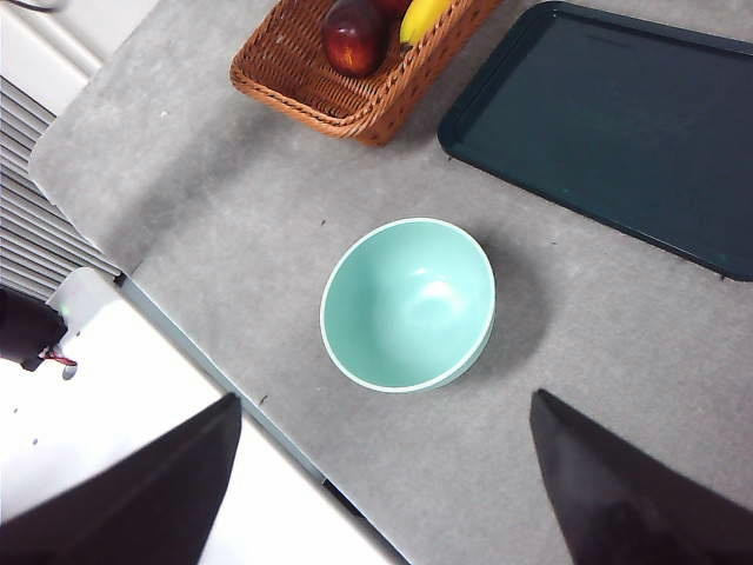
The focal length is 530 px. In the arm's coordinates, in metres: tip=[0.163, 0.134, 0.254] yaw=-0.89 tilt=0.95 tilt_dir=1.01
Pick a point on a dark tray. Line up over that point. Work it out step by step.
Dark tray: at (624, 131)
Spot straight below the gripper: (549, 511)
Error right in the image ≈ 0.089 m
Error up in the image ≈ 0.248 m
Image right, in the arm's axes = (cos(yaw), sin(yaw)) = (cos(-0.89), sin(-0.89)) = (0.629, -0.777)
Image up, in the arm's axes = (-sin(yaw), cos(yaw)) = (0.777, 0.629)
Move = error right × image right + error up × image up = 0.089 × (0.629, -0.777) + 0.248 × (0.777, 0.629) = (0.249, 0.087) m
New position = tip + move = (0.163, 0.134) + (0.249, 0.087) = (0.412, 0.221) m
Distance to move = √(0.249² + 0.087²) = 0.264 m
Lined up before the move (within 0.02 m)? 0.264 ≥ 0.02, so no
